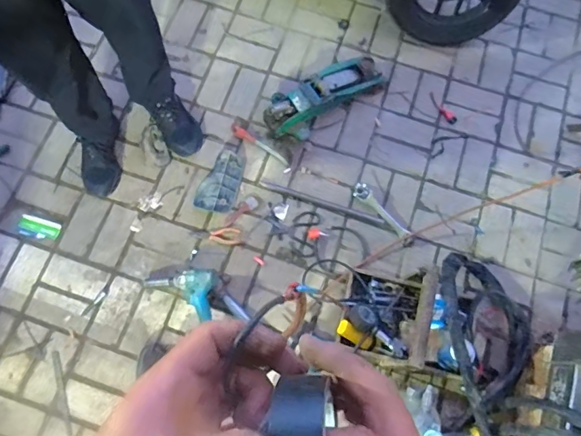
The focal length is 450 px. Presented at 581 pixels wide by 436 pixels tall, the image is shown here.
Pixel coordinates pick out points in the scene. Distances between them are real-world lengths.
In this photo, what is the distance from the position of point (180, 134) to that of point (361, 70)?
1.893 ft

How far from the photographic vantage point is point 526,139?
143.8cm

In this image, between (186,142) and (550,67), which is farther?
(550,67)

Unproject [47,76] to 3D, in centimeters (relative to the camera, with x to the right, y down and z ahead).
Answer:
(-55.9, -32.6, 103.1)

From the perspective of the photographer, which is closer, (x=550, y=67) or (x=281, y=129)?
(x=281, y=129)

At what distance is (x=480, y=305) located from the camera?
4.111 feet

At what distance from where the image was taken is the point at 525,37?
5.050 feet

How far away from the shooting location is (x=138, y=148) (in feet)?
4.539

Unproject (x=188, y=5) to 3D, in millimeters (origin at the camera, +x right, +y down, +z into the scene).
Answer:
(-357, -744, 1566)

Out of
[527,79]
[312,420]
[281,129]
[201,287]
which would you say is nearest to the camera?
[312,420]

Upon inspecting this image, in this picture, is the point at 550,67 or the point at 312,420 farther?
the point at 550,67

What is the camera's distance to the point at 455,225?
4.402 ft

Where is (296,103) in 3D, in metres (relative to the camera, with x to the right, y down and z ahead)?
(0.017, -0.339, 1.328)

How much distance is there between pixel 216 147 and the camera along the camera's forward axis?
138.7 centimetres

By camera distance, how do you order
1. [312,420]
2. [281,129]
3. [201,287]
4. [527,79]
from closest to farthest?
[312,420]
[201,287]
[281,129]
[527,79]

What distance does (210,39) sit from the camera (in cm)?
152.6

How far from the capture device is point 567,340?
40.01 inches

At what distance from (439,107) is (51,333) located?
135.4 cm

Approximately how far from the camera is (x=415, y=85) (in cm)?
148.0

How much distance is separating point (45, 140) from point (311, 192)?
2.797ft

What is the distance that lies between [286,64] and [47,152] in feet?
2.660

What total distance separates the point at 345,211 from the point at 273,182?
23.8cm

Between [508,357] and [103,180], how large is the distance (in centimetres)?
124.8
